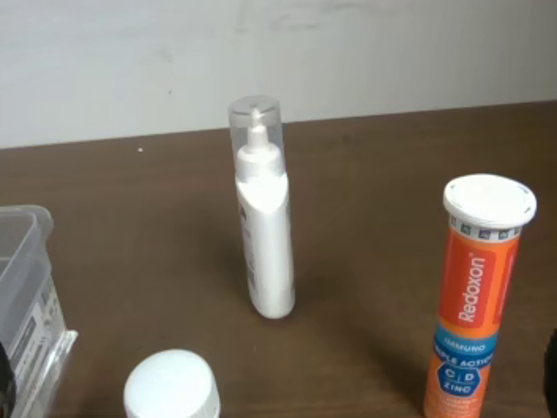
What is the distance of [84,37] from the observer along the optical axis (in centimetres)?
56.3

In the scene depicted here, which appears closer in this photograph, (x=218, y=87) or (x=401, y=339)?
(x=401, y=339)

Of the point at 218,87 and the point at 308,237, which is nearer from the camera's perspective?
the point at 308,237

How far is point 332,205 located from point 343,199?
14 mm

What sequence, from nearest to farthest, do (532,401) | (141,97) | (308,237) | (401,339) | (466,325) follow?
(532,401), (466,325), (401,339), (308,237), (141,97)

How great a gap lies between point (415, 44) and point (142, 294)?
43.2 centimetres

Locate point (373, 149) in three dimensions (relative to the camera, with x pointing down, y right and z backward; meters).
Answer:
(-0.066, 0.102, -0.558)

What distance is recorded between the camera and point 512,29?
1.977 ft

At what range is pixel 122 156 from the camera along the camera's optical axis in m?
0.578

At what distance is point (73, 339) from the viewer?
1.065 ft

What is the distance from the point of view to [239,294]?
1.213 feet

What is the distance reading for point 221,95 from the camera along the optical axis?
0.614 metres

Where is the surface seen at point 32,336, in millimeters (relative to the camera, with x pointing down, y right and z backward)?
(67, -129, -266)

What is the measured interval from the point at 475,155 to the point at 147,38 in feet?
1.252

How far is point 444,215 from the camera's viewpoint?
0.442 metres

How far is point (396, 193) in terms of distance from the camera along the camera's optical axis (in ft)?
1.563

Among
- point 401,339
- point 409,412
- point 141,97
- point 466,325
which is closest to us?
point 466,325

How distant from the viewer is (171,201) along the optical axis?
0.487 meters

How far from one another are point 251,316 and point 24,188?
1.038 feet

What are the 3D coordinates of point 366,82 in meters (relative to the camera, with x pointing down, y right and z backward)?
(-0.155, 0.107, -0.622)

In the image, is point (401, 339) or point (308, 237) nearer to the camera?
point (401, 339)

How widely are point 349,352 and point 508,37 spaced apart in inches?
18.50

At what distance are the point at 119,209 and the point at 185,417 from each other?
34.3 cm
